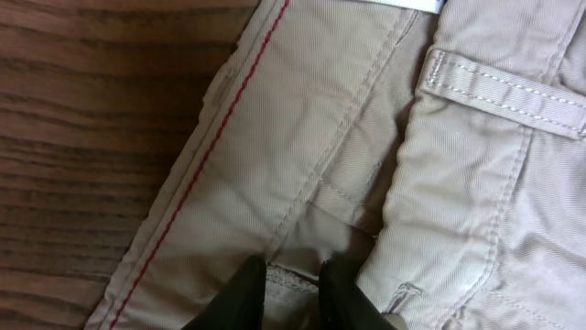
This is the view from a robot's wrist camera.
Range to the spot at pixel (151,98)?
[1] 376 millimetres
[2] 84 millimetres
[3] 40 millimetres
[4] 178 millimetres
2
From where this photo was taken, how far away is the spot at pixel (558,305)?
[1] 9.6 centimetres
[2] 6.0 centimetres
1
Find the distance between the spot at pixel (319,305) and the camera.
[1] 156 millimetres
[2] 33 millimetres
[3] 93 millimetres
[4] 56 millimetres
3
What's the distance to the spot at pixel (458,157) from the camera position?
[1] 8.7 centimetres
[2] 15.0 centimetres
1
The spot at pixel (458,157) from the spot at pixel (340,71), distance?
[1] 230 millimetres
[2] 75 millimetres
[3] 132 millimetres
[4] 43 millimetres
4
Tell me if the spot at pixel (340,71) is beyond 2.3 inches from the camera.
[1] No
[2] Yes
2
